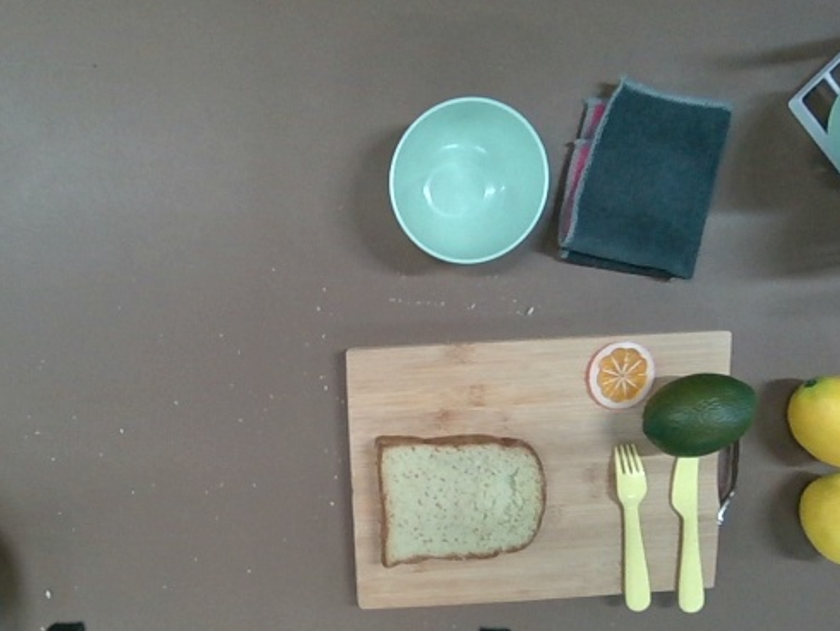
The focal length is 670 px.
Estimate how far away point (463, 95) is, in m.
0.53
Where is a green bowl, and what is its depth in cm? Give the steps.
Position in the image: (470, 163)
Opposite edges: (468, 98), (468, 263)
Apparent size = 263 - 98 = 165 px
True size ≈ 12.0 cm
Distance = focal length × true size / apparent size = 670 × 12.0 / 165 = 48.7 cm
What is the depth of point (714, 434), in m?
0.51
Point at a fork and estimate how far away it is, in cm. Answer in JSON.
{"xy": [626, 458], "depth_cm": 57.0}
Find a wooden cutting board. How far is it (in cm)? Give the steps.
Position in the image: (508, 390)
Opposite edges: (537, 339), (550, 598)
Apparent size = √((550 - 537)² + (598 - 339)²) = 259 px
True size ≈ 23.6 cm
Distance = focal length × true size / apparent size = 670 × 23.6 / 259 = 61.1 cm
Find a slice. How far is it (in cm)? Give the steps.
Position in the image: (462, 498)
Opposite edges: (382, 501), (543, 492)
Apparent size = √((543 - 382)² + (501 - 492)²) = 161 px
True size ≈ 13.7 cm
Distance = focal length × true size / apparent size = 670 × 13.7 / 161 = 57.0 cm
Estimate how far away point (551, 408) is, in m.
0.57
